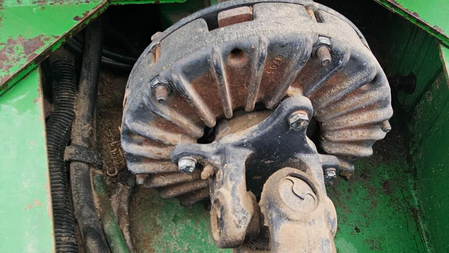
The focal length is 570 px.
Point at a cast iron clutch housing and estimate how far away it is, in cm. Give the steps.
Pixel: (250, 81)
Opposite edges: (124, 108), (375, 60)
Size in pixels = √((375 - 124)² + (108 - 60)²) = 256 px
Real size ≈ 22.3 cm
Distance = focal length × real size / size in pixels = 570 × 22.3 / 256 = 49.7 cm
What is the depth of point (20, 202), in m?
0.510
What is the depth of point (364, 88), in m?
0.528
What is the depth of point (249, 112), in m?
0.517
